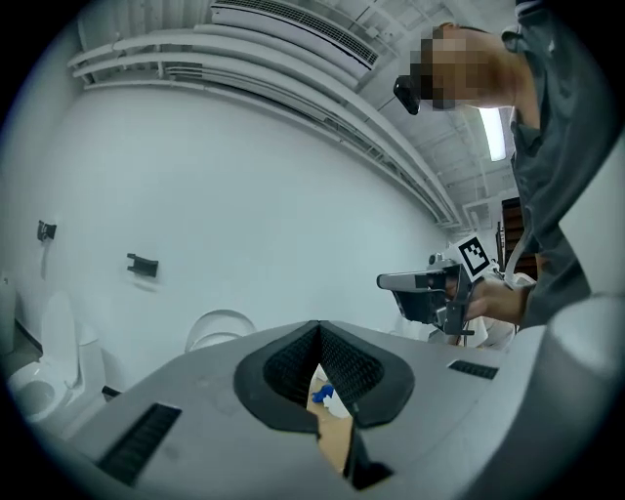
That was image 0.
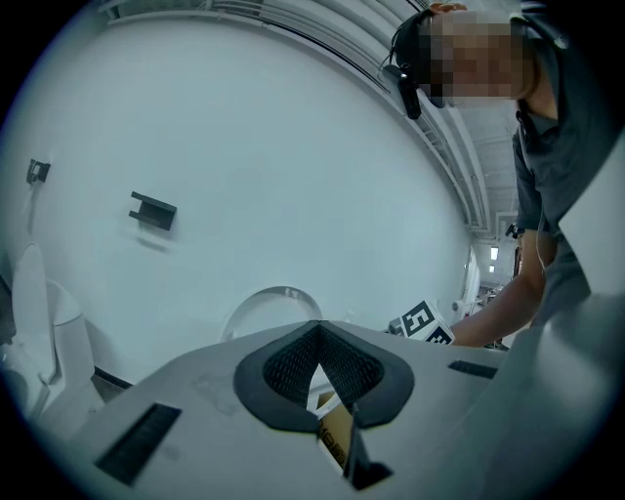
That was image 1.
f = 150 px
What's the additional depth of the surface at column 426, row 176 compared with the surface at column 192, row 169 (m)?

0.742 m

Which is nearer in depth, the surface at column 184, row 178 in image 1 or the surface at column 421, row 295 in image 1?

The surface at column 184, row 178 in image 1

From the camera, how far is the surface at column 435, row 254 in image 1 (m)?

1.310 m

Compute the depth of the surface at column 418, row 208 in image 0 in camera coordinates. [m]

2.038 m

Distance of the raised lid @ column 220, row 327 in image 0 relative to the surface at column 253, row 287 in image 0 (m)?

0.312 m

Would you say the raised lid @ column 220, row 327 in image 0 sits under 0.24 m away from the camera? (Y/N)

N

